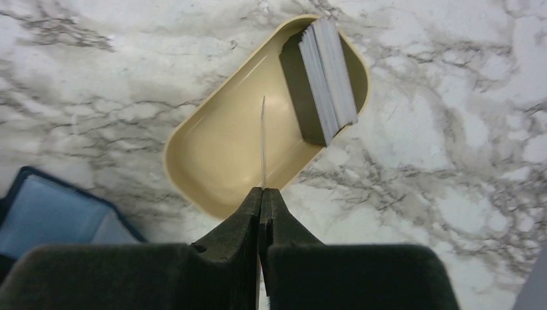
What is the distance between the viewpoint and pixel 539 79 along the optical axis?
0.33 m

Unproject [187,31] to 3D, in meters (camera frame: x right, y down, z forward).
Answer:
(-0.076, -0.110, 0.258)

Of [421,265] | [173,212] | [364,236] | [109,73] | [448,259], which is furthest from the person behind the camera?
[448,259]

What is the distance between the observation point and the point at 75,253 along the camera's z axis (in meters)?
0.03

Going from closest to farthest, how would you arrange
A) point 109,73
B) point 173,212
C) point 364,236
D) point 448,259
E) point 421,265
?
1. point 421,265
2. point 109,73
3. point 173,212
4. point 364,236
5. point 448,259

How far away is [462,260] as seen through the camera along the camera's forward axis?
14.11 inches

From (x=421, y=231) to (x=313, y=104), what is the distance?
0.727 feet

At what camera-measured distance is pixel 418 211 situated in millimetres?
333

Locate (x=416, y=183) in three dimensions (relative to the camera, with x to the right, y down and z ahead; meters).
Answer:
(0.163, 0.032, 0.325)

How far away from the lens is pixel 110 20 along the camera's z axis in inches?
9.72

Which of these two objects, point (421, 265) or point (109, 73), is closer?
point (421, 265)

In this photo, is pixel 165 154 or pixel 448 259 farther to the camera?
pixel 448 259

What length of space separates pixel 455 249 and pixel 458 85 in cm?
20.0

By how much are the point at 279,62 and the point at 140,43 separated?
0.12 metres

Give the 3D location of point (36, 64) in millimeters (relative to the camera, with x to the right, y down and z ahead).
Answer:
(-200, -76, 245)

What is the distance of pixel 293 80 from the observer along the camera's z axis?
264 mm

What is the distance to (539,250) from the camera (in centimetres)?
37.6

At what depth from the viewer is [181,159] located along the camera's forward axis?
277mm

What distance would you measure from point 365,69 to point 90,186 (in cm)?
27.1

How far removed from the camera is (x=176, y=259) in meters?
0.03

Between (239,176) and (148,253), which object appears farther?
(239,176)

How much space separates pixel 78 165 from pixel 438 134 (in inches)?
14.51

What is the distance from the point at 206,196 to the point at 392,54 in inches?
9.28
